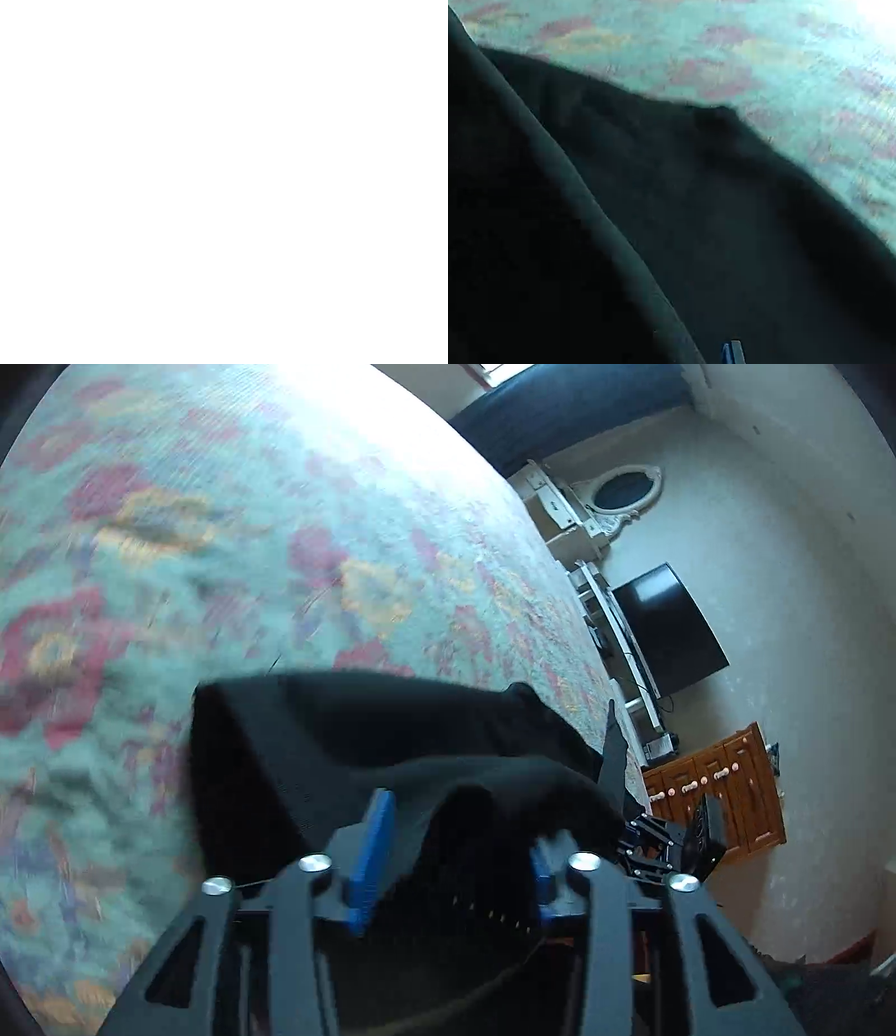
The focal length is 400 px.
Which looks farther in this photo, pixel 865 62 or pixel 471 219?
pixel 865 62

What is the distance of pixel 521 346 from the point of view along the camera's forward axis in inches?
5.41

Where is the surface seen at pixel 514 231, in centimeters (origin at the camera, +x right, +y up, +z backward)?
(-6.8, -1.9, -16.1)

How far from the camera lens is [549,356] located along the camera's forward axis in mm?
134

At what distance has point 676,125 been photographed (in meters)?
0.24

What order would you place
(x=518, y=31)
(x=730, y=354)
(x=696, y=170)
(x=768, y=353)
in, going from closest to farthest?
(x=730, y=354) → (x=768, y=353) → (x=696, y=170) → (x=518, y=31)

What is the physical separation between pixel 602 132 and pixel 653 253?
9.1cm

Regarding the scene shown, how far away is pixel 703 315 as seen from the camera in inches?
6.13

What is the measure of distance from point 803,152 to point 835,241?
0.11 metres

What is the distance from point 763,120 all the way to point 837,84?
0.401 feet

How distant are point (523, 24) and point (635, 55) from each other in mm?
164

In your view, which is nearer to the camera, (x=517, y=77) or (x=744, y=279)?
(x=744, y=279)

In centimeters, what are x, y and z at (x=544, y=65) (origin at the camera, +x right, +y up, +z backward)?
(-9.3, 8.9, -27.6)

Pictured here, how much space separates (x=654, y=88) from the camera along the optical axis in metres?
0.32

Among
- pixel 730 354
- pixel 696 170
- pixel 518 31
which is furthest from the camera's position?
pixel 518 31

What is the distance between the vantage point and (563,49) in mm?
361

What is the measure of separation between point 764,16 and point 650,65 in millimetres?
226

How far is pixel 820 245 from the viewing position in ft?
0.60

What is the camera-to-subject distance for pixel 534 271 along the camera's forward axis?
15.0 centimetres

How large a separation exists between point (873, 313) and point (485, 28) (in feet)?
1.55

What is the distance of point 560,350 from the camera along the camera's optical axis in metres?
0.13

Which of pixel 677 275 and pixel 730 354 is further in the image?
pixel 677 275

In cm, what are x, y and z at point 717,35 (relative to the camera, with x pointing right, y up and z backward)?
(4.6, 16.2, -41.2)
